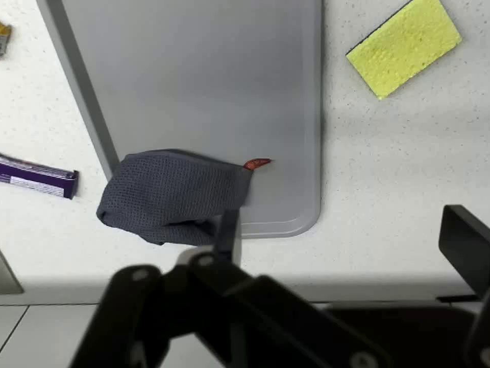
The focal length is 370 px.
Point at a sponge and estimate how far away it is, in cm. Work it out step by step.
Position in the image: (418, 35)
Edge pixels: (386, 20), (422, 69)
Size in the image = √((422 − 386)² + (69 − 20)²) = 61 px
Actual size ≈ 7.1 cm
Distance = focal length × actual size / size in the image = 370 × 7.1 / 61 = 43.1 cm
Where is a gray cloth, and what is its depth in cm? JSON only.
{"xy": [173, 188], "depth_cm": 50.3}
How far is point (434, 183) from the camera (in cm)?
54.9
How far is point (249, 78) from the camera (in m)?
0.460
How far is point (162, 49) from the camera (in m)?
0.442
